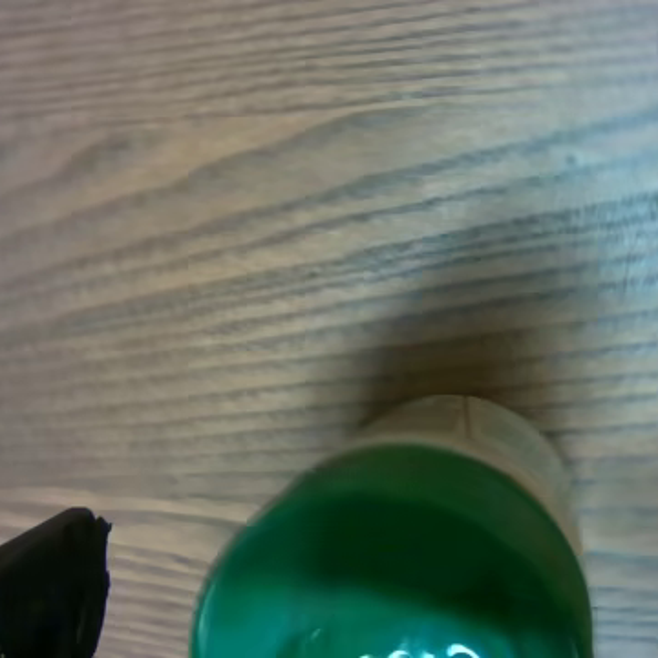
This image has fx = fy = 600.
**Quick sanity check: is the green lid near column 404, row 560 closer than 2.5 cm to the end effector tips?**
yes

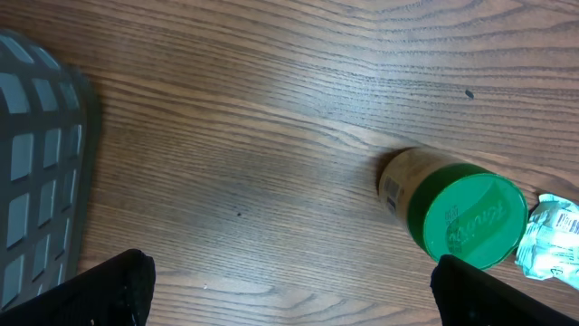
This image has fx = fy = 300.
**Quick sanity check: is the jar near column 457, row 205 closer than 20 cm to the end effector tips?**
yes

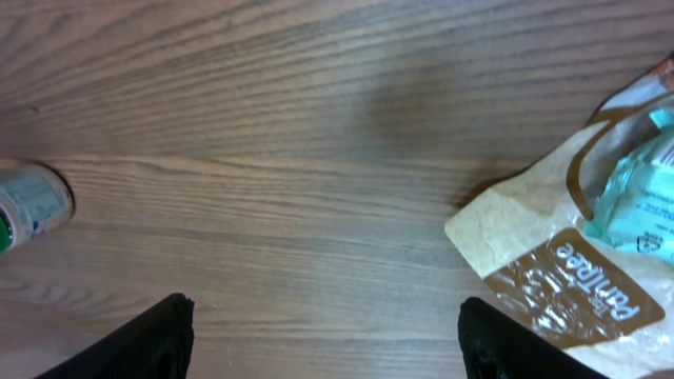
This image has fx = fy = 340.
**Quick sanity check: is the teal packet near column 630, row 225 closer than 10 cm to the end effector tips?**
no

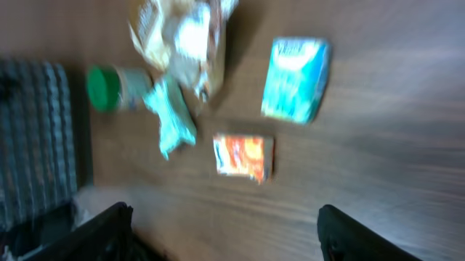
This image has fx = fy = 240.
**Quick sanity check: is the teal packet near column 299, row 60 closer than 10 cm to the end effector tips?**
no

